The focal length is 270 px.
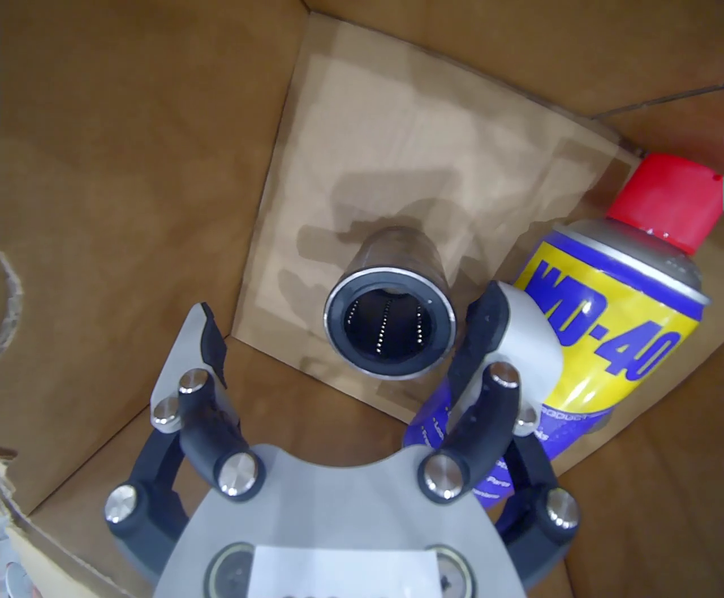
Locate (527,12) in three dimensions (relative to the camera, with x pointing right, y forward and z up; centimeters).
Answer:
(5.0, 6.6, 7.6)

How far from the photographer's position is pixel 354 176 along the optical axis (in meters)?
0.147

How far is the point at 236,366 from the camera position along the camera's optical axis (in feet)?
0.635

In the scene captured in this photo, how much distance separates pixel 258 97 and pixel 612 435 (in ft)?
0.979

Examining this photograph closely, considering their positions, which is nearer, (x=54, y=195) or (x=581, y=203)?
(x=54, y=195)

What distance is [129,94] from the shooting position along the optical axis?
69mm

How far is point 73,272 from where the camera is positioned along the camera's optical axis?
78mm

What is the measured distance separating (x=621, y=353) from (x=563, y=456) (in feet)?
0.563

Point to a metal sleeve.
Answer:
(389, 331)

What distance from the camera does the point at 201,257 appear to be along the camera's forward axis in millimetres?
137

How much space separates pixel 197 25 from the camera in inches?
2.99

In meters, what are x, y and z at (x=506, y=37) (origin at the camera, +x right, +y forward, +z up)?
(0.053, 0.082, 0.084)

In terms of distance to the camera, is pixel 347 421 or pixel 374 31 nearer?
pixel 374 31

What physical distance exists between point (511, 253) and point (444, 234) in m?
0.037

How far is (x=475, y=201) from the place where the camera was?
13.7cm

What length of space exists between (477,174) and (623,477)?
0.212 m

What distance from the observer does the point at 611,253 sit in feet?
0.248

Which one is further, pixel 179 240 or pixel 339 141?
pixel 339 141
